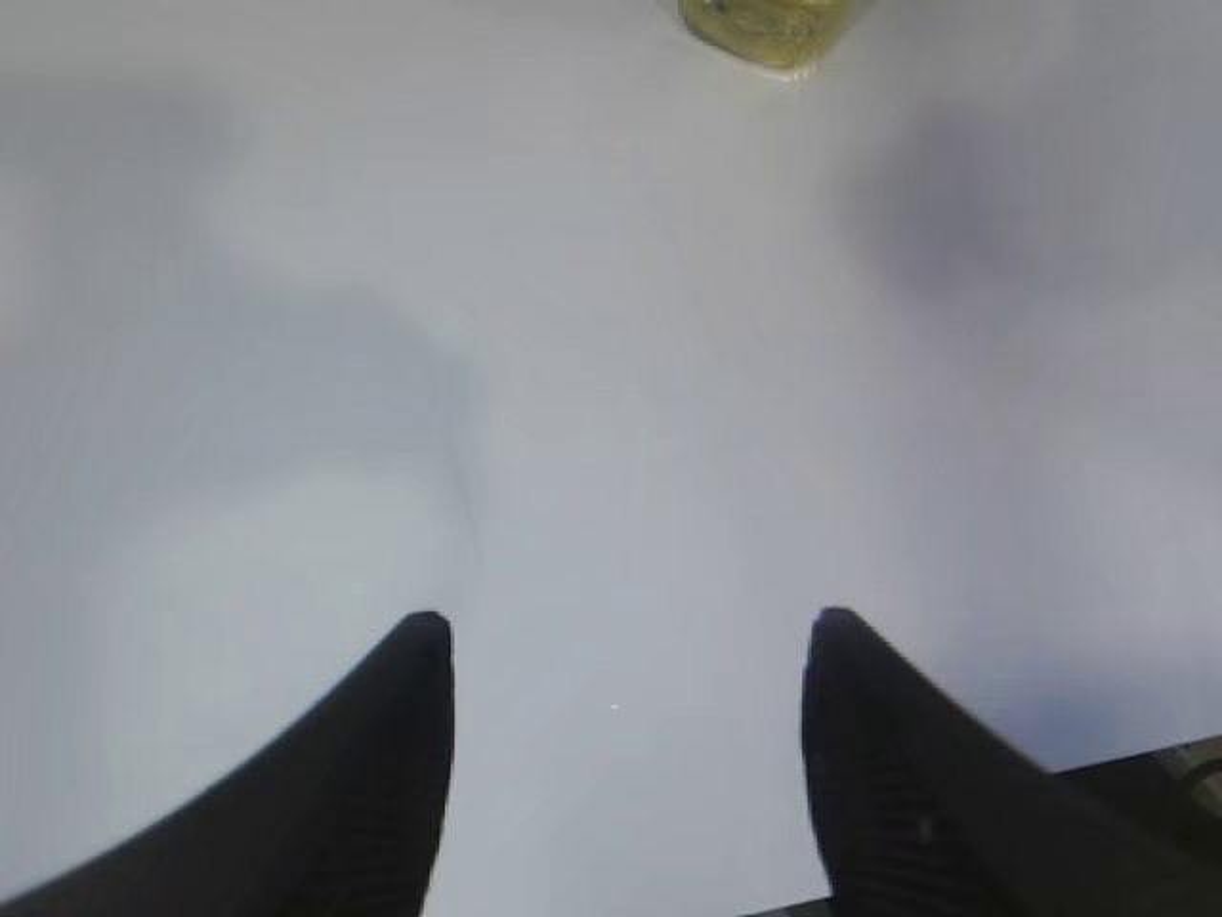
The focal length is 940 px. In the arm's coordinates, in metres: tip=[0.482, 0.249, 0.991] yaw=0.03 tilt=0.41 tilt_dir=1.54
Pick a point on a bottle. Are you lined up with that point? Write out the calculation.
Bottle: pixel (774, 33)
Going straight down, the gripper lands at: (603, 540)
Offset right in the picture ≈ 0.060 m
Offset up in the picture ≈ 0.184 m
Picture right, in the arm's axes = (cos(yaw), sin(yaw)) = (cos(0.03), sin(0.03)) = (1.000, 0.030)
Picture up, in the arm's axes = (-sin(yaw), cos(yaw)) = (-0.030, 1.000)
Move = offset right × picture right + offset up × picture up = 0.060 × (1.000, 0.030) + 0.184 × (-0.030, 1.000) = (0.054, 0.186) m
Target = tip + move = (0.482, 0.249) + (0.054, 0.186) = (0.536, 0.435) m
Distance to move = √(0.054² + 0.186²) = 0.194 m
Lined up (within 0.02 m)? 0.194 ≥ 0.02, so no
